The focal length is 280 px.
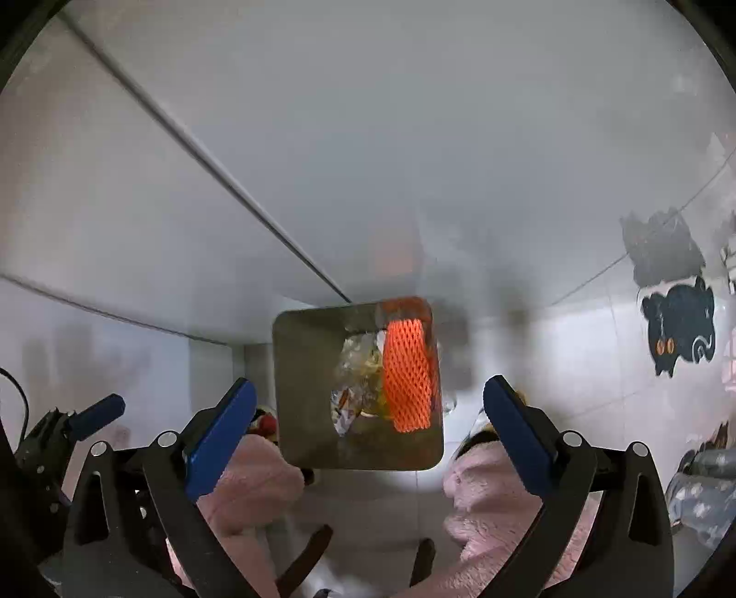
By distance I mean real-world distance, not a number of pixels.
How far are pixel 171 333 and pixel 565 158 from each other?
0.610 m

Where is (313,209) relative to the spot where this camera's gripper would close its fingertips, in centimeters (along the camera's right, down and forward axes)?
(-3.3, -9.1, 2.9)

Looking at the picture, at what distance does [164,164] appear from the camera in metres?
0.098

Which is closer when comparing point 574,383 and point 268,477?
point 268,477

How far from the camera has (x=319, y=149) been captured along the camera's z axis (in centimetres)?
11.1

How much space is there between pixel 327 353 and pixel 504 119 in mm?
359

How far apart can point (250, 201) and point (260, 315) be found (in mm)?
280

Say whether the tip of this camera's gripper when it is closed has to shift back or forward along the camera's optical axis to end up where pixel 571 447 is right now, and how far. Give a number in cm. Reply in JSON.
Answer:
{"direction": "back", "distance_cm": 7.3}

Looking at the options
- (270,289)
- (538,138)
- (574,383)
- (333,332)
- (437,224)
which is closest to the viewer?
(538,138)

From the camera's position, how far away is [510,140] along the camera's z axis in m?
0.105

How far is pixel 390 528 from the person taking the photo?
1.776 feet

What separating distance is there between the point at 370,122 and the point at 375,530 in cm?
79.0

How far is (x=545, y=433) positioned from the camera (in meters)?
0.065

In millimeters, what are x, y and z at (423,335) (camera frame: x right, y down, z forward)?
(66, 38, 322)

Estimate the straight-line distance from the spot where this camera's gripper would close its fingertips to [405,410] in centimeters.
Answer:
23.5

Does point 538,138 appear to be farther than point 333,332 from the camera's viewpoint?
No

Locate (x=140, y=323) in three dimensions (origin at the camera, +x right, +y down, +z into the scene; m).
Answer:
(-0.391, 0.037, 0.374)

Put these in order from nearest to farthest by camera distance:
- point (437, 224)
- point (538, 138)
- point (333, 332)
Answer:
point (538, 138) < point (437, 224) < point (333, 332)

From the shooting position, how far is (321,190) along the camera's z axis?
141 mm

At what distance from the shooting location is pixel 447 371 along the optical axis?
0.602m

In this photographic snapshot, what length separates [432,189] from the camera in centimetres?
14.5

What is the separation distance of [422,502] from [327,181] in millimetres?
694

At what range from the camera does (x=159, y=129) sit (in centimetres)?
7.8

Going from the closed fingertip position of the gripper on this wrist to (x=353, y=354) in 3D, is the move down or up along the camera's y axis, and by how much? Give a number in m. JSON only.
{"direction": "down", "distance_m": 0.040}

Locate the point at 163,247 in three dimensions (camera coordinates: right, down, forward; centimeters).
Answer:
(-15.4, -4.2, 17.2)

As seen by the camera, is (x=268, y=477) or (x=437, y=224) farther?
(x=268, y=477)

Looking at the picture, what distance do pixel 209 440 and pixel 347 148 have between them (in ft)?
0.408
